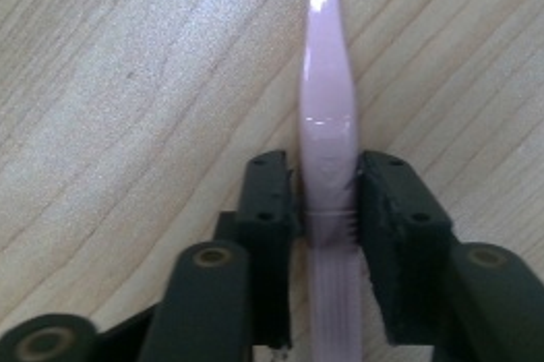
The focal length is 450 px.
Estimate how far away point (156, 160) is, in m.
0.109
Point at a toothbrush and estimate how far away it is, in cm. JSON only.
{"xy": [327, 102], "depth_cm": 9.2}
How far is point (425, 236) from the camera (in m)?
0.074
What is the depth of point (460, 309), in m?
0.068
